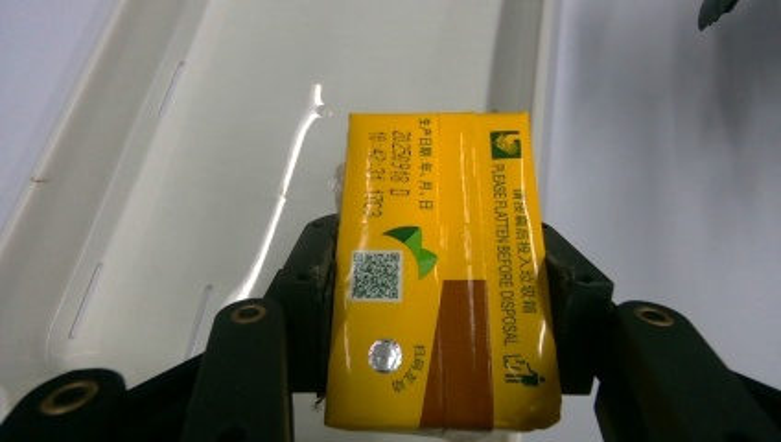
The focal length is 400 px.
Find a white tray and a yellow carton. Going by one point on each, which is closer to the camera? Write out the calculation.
White tray: at (139, 227), depth: about 19.3 cm
Yellow carton: at (442, 363), depth: about 7.3 cm
Comparison: 7.3 < 19.3
Answer: yellow carton
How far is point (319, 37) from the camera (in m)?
0.225
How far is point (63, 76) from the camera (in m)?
0.220
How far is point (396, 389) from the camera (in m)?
0.072
